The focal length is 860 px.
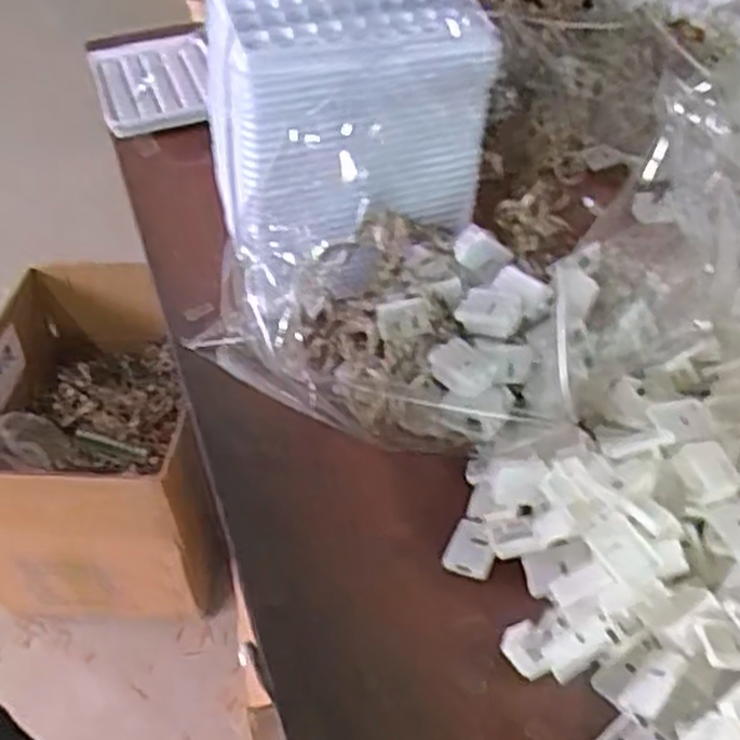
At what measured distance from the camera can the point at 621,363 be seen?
41.5cm

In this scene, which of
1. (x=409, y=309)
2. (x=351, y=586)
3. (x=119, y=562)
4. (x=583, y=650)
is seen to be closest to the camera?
(x=583, y=650)

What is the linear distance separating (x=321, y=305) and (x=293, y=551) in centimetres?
12.6

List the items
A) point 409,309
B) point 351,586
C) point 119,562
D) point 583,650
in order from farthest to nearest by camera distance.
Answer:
1. point 119,562
2. point 409,309
3. point 351,586
4. point 583,650

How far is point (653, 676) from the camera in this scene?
0.330 metres

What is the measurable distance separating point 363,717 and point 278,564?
0.253 ft

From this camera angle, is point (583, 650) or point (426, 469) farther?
point (426, 469)

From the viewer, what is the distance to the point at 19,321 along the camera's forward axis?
4.022 feet

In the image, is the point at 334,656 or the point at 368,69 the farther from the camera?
the point at 368,69

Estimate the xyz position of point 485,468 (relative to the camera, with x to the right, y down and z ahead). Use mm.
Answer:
(53, 45, 391)

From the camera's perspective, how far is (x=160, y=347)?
1.264m

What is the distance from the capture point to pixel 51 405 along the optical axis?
3.777 ft

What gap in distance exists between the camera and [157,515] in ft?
3.100

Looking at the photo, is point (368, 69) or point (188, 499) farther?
point (188, 499)

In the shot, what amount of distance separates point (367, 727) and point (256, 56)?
29.5 centimetres

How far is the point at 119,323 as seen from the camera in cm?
123.3

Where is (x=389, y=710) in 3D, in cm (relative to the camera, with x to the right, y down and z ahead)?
(0.8, 13.7, 34.4)

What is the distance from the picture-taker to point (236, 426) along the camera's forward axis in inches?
17.16

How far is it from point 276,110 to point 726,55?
0.413 meters

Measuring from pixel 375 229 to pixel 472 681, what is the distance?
22.1 centimetres

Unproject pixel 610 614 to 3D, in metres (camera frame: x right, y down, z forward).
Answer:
(0.097, 0.099, 0.347)

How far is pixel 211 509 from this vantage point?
3.528 feet

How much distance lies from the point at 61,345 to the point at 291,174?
0.909 m
